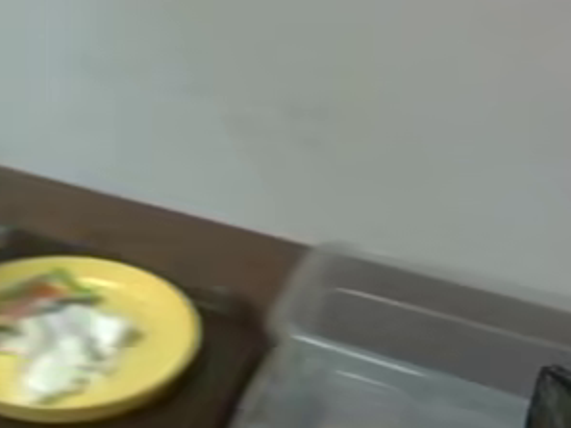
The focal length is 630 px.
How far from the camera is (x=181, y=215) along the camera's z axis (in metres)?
0.678

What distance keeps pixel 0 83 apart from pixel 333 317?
509mm

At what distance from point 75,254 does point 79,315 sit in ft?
0.421

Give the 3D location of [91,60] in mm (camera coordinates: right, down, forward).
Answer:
(-211, -167, 654)

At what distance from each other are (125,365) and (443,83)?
36.5 centimetres

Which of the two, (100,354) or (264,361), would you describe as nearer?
(100,354)

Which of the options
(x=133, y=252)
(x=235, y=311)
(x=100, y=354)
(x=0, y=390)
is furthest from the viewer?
(x=133, y=252)

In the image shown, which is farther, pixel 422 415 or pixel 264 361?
pixel 264 361

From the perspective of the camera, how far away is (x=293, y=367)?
40.1 cm

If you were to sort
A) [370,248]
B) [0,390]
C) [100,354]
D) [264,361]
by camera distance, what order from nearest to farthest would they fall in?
[0,390], [100,354], [264,361], [370,248]

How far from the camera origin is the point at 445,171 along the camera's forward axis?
1.952 ft

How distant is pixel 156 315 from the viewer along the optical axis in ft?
1.525

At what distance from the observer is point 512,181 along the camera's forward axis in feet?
1.913

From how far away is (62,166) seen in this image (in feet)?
2.323

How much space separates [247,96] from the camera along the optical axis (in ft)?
2.040

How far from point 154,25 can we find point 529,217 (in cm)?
40.3

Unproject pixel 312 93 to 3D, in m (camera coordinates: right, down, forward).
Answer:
(0.024, -0.116, 0.604)

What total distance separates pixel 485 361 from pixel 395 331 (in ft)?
0.190

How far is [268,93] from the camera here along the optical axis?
614mm

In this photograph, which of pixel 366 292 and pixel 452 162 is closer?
pixel 366 292

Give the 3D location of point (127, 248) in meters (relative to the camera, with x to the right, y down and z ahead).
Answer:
(-0.151, 0.033, 0.584)

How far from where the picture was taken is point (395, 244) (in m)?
0.631

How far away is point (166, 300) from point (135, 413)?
11.0 cm
